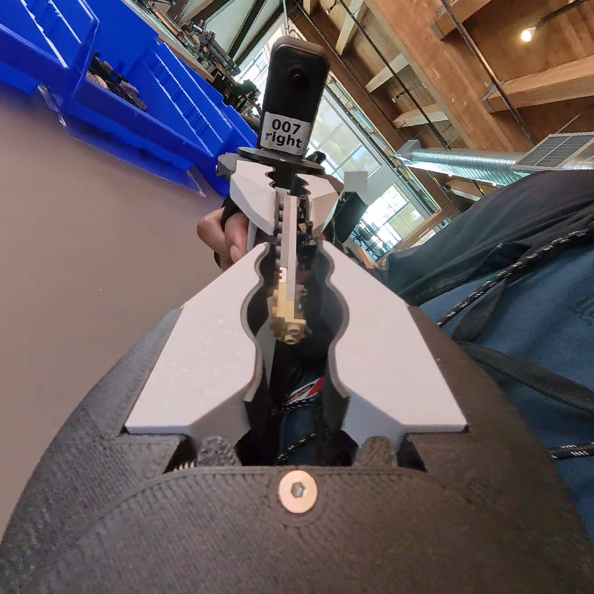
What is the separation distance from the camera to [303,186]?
0.190 m

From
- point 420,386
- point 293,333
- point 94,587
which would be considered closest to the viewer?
point 94,587

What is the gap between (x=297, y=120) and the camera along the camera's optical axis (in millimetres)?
253

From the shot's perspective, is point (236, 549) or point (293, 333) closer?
point (236, 549)

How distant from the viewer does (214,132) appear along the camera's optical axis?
0.488 metres

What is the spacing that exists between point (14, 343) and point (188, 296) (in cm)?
14.5

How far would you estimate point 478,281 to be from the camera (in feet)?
0.870

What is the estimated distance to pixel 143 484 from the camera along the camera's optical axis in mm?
57

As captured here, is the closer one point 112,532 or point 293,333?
point 112,532

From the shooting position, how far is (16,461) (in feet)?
0.452

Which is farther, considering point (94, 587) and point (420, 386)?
point (420, 386)

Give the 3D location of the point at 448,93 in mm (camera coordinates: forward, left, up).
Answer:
(4328, -2138, 2905)

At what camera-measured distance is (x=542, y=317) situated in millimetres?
217

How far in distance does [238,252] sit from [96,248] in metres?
0.131

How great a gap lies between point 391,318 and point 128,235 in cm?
28.1

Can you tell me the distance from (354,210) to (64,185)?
2674 millimetres

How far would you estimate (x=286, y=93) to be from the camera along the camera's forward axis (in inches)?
9.36

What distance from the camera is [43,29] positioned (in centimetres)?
31.1

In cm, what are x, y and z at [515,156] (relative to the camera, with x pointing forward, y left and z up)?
(374.0, -264.3, 171.4)

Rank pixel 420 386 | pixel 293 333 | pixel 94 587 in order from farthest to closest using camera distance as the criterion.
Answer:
pixel 293 333 → pixel 420 386 → pixel 94 587

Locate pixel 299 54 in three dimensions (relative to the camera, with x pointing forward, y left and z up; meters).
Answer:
(0.218, -0.002, 0.175)

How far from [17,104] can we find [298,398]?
395mm

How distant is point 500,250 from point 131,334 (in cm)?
29.3
